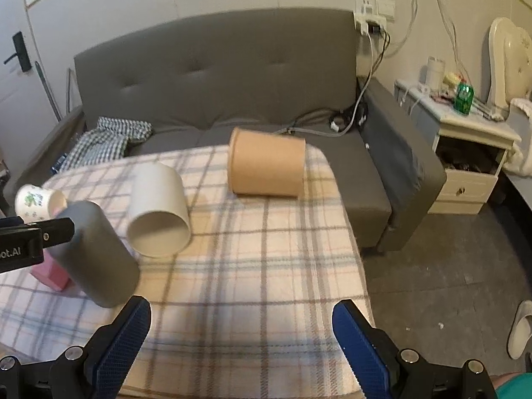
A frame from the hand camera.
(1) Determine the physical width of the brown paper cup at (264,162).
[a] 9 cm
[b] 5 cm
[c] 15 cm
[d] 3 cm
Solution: [a]
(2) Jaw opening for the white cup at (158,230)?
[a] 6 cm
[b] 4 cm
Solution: [a]
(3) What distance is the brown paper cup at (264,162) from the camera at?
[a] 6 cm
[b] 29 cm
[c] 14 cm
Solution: [b]
